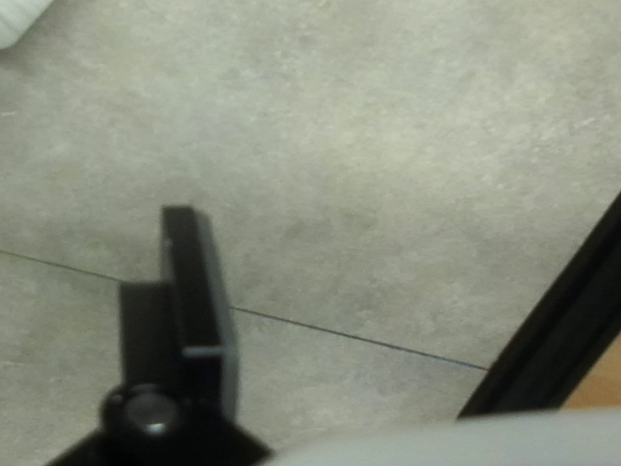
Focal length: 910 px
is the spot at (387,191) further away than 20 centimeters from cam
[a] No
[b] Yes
[b]
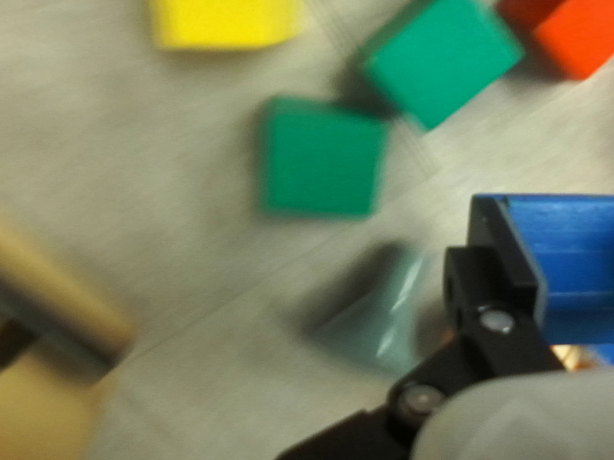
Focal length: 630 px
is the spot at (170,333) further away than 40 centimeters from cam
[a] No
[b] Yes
[a]
